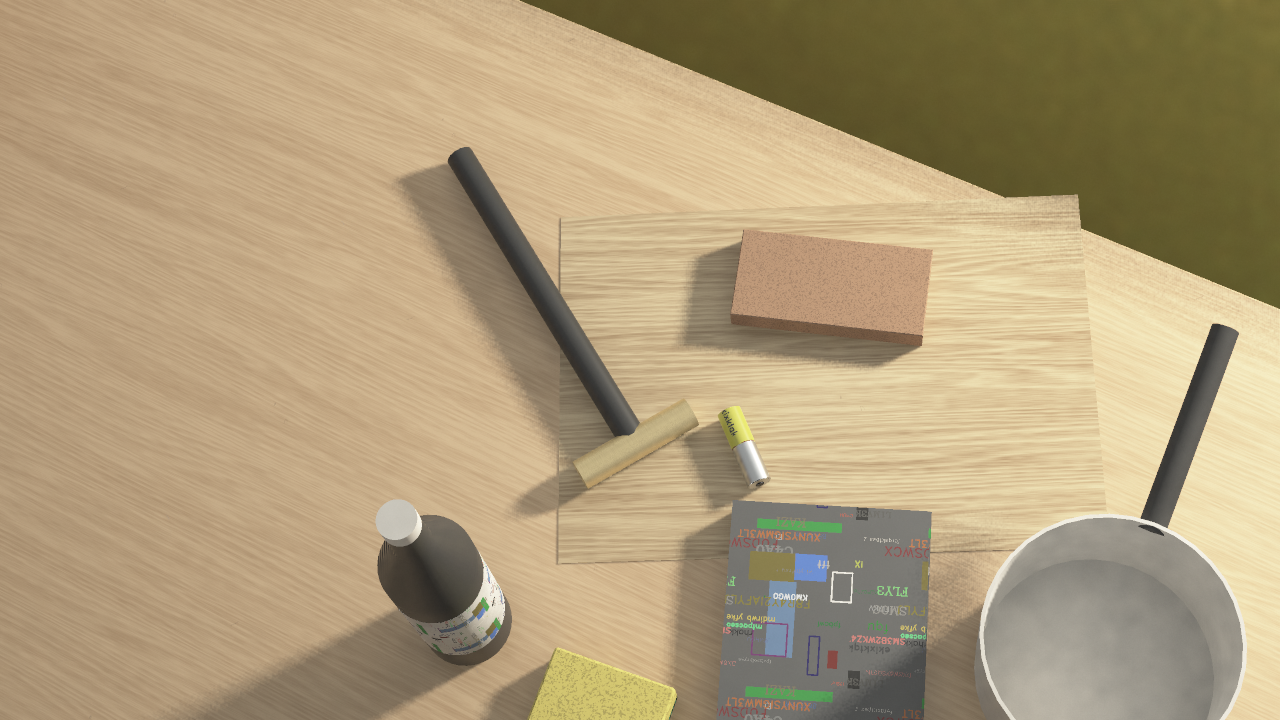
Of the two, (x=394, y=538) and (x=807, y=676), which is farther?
(x=807, y=676)

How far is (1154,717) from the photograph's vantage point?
5.426 feet

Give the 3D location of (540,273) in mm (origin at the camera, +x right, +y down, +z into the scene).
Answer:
(-88, -76, 1819)

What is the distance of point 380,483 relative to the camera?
1.79 m

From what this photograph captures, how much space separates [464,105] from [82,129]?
364 millimetres

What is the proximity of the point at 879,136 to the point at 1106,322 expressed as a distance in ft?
2.26

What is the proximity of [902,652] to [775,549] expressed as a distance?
0.13 m

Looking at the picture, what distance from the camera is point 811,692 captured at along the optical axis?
5.464 ft

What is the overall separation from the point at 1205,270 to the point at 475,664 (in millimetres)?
1048

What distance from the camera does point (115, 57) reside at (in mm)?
1966

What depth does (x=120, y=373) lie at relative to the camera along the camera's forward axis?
1.85 meters

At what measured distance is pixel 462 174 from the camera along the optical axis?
73.29 inches

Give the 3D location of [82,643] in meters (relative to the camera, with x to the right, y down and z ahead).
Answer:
(-0.476, 0.242, 1.760)

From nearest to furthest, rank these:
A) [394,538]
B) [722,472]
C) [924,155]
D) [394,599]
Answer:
[394,538], [394,599], [722,472], [924,155]

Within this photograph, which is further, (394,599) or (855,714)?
(855,714)

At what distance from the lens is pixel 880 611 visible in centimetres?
168.4

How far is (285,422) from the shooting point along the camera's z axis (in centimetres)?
181.6

